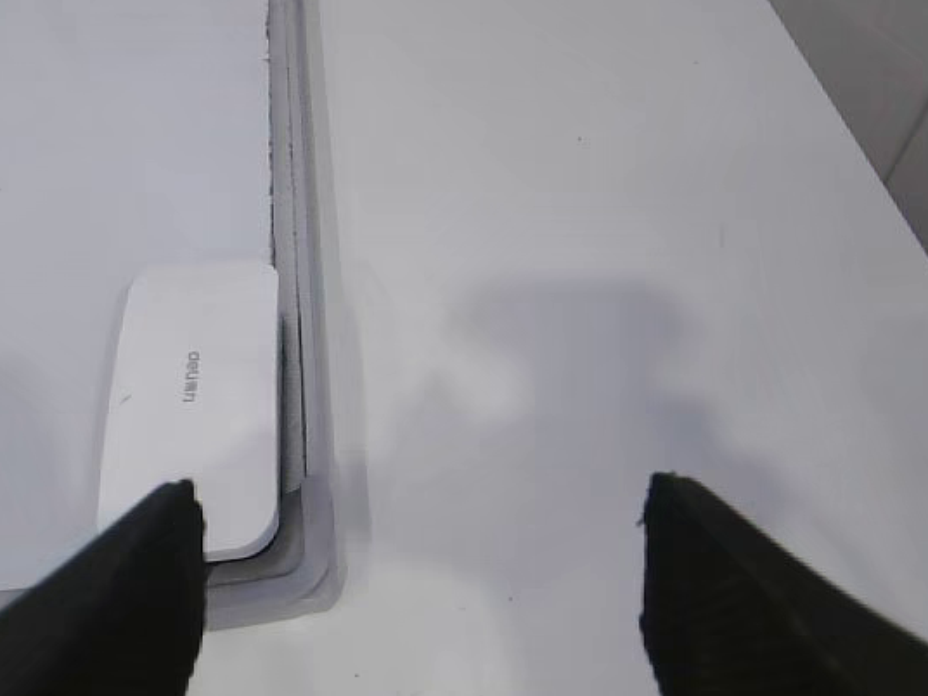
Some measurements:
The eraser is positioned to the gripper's left.
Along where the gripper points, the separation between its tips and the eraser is 6.3 inches.
